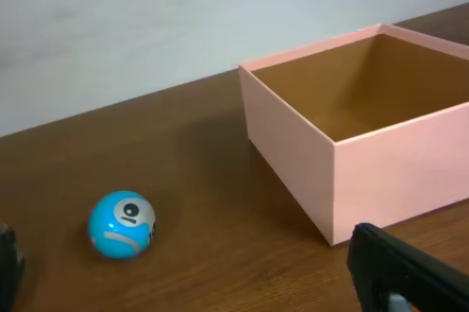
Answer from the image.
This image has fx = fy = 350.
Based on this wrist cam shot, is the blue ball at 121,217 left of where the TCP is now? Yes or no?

yes

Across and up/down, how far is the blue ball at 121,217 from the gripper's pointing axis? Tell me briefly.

You'd move 55 millimeters to the left and 125 millimeters down.

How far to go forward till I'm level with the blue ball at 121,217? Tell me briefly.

About 152 millimeters, forward only.

